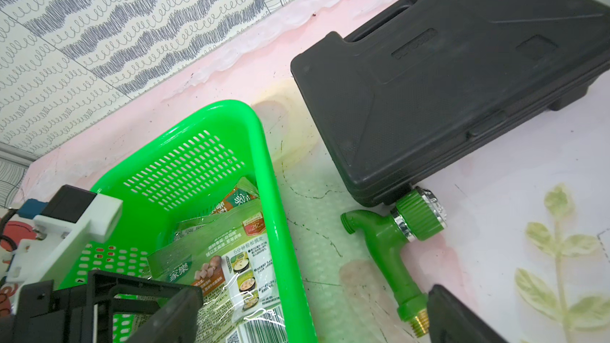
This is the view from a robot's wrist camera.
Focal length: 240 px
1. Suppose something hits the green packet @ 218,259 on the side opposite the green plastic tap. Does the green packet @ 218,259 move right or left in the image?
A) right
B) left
A
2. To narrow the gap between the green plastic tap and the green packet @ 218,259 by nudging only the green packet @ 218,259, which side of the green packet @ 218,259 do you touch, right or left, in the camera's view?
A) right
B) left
B
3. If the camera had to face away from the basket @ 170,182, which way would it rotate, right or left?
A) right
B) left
A
